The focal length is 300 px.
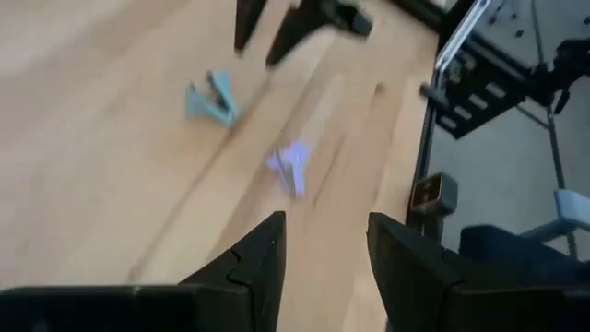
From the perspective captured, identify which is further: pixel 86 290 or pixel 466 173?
pixel 466 173

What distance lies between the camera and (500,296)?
4.6 cm

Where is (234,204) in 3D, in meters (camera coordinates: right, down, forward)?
(-0.060, 0.034, 0.287)

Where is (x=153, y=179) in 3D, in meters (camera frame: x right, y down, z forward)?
(-0.130, 0.009, 0.269)

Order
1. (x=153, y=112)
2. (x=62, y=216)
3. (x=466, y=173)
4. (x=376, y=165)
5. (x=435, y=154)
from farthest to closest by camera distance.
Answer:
(x=466, y=173), (x=435, y=154), (x=376, y=165), (x=153, y=112), (x=62, y=216)

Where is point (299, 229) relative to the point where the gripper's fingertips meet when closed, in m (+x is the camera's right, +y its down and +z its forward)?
(-0.008, 0.041, 0.191)

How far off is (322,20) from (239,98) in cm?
12.8

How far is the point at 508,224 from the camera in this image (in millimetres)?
1725

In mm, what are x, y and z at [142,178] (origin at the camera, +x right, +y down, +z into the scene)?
(-138, 8, 266)

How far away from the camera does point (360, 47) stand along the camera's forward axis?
18.91 inches

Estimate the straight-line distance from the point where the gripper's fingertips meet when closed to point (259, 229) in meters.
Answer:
0.029

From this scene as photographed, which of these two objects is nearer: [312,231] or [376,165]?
[312,231]

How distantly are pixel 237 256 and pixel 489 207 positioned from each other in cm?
202.4

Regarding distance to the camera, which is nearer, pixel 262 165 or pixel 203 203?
pixel 203 203

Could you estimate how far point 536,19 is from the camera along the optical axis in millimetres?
3436

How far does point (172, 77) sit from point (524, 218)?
2160 mm

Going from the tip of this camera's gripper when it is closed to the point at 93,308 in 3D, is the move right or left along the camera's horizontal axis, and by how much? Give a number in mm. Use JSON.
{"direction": "left", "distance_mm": 35}

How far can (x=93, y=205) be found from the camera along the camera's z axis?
9.55 inches

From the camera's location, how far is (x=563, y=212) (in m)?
0.651

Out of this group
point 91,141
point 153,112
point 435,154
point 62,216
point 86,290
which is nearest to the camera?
point 86,290

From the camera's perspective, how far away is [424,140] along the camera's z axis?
435 mm

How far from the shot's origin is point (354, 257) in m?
0.309

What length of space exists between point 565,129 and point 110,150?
11.139 ft

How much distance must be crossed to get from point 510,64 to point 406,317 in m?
0.737

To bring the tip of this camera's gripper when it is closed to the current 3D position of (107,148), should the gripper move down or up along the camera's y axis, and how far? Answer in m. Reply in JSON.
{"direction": "up", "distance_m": 0.038}

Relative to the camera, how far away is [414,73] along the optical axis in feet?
1.656

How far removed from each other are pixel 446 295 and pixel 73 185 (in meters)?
0.282
